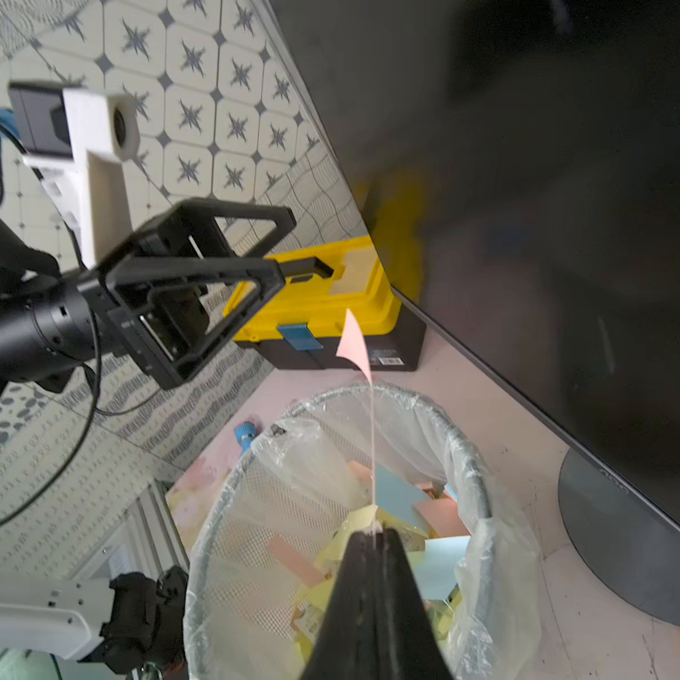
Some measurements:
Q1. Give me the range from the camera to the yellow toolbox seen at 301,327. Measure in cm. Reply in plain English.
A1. The yellow toolbox seen at 301,327 lies at roughly 61.8 cm from the camera.

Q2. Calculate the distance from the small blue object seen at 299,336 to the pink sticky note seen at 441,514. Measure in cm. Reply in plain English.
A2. The small blue object seen at 299,336 and the pink sticky note seen at 441,514 sit about 36.2 cm from each other.

